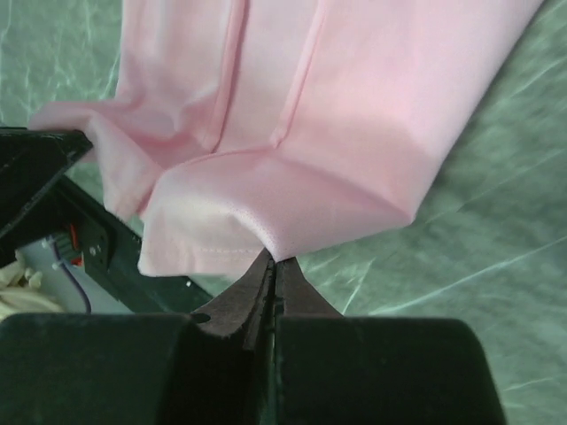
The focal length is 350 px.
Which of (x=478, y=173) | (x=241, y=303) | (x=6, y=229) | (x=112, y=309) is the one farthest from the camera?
(x=112, y=309)

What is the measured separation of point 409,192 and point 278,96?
0.099m

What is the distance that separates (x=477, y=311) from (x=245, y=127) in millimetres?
187

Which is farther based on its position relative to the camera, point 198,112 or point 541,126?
point 198,112

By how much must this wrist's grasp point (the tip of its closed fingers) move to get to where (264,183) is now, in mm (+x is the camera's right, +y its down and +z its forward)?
(-7, -32, 22)

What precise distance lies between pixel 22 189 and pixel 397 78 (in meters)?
0.222

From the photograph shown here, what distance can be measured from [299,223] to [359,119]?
81 mm

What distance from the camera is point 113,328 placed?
3.3 cm

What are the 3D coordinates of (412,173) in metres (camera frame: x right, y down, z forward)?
(0.065, -0.020, 0.184)

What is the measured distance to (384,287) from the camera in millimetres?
236

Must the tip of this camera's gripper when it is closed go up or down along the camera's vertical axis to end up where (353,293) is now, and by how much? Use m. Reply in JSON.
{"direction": "down", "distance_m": 0.041}

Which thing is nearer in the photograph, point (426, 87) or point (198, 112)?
point (426, 87)

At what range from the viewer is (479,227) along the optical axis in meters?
0.189

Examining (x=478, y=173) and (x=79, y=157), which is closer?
(x=478, y=173)

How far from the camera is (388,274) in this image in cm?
23.0

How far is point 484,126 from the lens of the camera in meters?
0.169

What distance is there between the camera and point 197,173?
17.4 cm

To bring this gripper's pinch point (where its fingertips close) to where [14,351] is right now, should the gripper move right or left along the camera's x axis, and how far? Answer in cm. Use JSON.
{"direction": "left", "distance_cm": 2.0}

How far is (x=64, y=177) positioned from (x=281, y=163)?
0.321 metres

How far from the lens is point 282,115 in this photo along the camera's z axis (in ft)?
0.718

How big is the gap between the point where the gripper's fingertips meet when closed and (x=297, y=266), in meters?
0.034

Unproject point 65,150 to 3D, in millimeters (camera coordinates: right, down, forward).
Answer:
(-142, -38, 218)

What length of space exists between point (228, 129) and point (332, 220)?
0.121 meters

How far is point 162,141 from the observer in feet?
0.799

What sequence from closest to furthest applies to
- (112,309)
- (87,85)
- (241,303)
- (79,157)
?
(241,303)
(79,157)
(87,85)
(112,309)

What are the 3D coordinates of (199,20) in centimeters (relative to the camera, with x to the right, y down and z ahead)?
(-5.9, -12.4, 22.6)

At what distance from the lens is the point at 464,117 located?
165 mm
